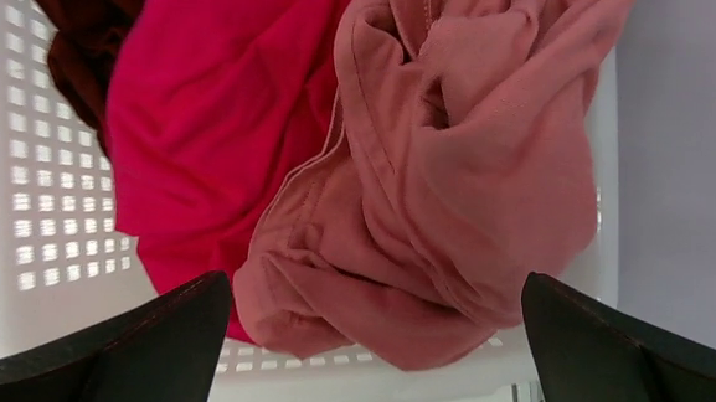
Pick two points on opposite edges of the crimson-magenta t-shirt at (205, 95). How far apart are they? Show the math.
Actual size ≈ 9.1 cm
Opposite edges: (112, 78), (329, 118)
Size in the image = √((329 - 112)² + (118 - 78)²) = 221 px
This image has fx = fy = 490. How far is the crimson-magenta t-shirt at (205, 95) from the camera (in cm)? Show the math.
Distance from the camera = focal length · actual size / size in the image = 490 · 9.1 / 221 = 20.2 cm
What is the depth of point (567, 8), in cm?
17.7
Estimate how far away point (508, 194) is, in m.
0.175
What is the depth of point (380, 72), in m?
0.190
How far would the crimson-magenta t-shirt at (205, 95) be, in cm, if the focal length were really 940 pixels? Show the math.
Distance from the camera = focal length · actual size / size in the image = 940 · 9.1 / 221 = 38.7 cm
